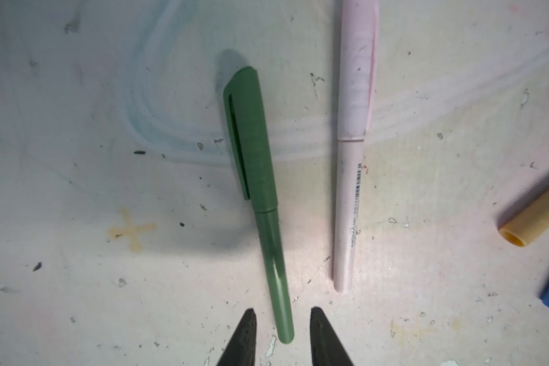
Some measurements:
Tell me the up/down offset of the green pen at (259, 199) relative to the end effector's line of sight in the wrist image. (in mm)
Up 40 mm

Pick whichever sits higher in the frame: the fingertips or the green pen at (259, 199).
The green pen at (259, 199)

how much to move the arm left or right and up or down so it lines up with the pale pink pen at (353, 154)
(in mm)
Right 36 mm, up 59 mm

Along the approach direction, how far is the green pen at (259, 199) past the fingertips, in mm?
29 mm

